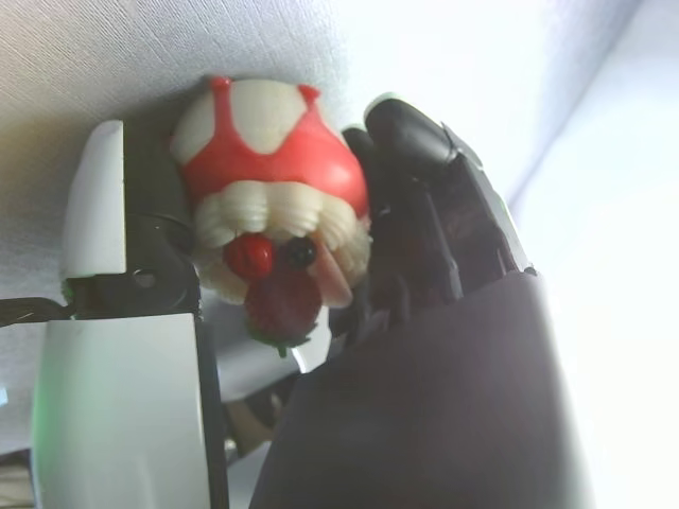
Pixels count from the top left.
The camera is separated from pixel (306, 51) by 4.3 inches.
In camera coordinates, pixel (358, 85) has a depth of 5.2 inches.
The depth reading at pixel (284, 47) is 4.1 inches.
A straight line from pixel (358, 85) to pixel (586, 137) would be 8.2 inches long.
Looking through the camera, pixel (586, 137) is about 10.1 inches away.
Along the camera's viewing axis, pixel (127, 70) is 3.5 inches out.
